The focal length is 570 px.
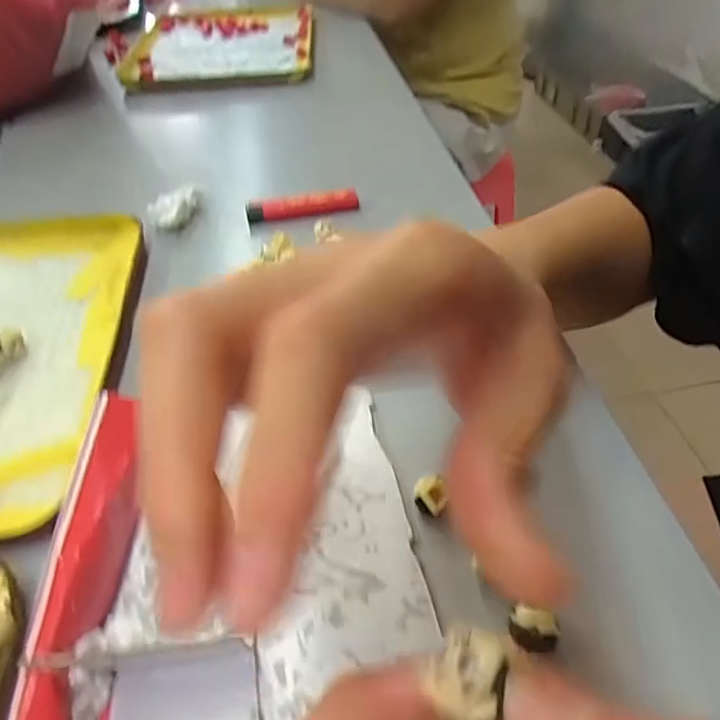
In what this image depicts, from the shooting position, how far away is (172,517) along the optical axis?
8.8 cm

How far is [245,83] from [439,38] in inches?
14.19

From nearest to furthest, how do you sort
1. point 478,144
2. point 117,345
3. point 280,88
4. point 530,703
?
point 530,703, point 117,345, point 280,88, point 478,144

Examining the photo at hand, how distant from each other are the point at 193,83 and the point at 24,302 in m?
0.34

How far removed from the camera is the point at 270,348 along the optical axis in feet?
0.30

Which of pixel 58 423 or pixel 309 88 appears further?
pixel 309 88

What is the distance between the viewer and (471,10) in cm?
77.0

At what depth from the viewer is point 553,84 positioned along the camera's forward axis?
2.35 m

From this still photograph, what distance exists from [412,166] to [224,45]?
0.28m

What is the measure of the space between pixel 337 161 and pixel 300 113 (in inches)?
4.47

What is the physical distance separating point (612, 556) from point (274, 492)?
19.6cm

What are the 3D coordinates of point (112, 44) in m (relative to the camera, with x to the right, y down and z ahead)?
(-0.289, -0.368, 0.661)

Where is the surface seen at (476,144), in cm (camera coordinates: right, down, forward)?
(19.0, -35.1, 92.6)

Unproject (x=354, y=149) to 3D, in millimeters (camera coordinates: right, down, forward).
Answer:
(-7, -268, 722)

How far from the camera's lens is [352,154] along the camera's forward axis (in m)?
0.73

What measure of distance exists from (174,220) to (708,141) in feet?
1.04

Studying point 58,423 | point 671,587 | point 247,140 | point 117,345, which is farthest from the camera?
point 247,140

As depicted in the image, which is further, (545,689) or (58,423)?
(58,423)

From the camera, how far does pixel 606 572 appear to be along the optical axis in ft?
0.75

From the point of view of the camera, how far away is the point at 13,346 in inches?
11.79

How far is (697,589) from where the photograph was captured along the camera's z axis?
216mm

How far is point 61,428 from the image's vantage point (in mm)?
270

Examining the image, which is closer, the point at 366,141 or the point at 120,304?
the point at 120,304
